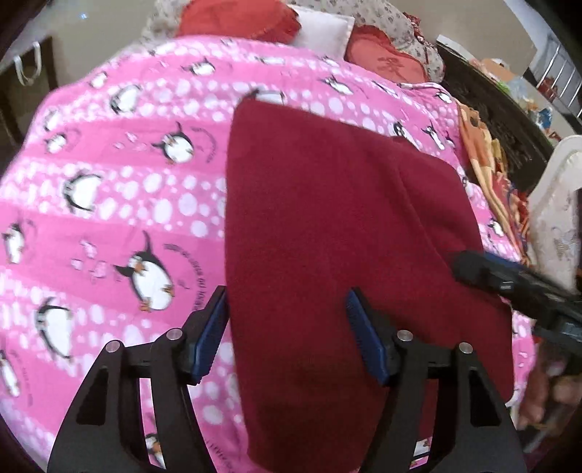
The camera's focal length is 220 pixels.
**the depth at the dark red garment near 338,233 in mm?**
124 millimeters

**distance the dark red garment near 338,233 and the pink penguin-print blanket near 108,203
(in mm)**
201 millimeters

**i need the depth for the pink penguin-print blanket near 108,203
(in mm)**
159 millimeters

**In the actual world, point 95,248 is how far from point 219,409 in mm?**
159 millimeters

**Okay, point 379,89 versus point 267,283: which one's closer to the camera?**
point 267,283

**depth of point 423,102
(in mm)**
413 millimeters

